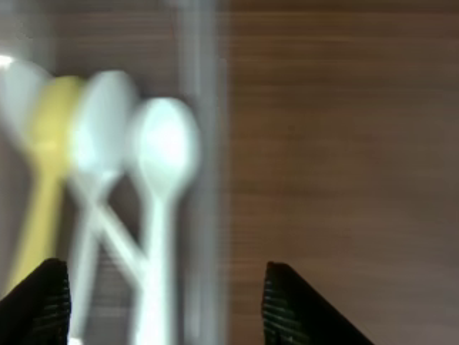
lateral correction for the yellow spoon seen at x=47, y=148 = left
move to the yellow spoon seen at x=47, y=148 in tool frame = left 0.066 m, down 0.054 m, forward 0.153 m
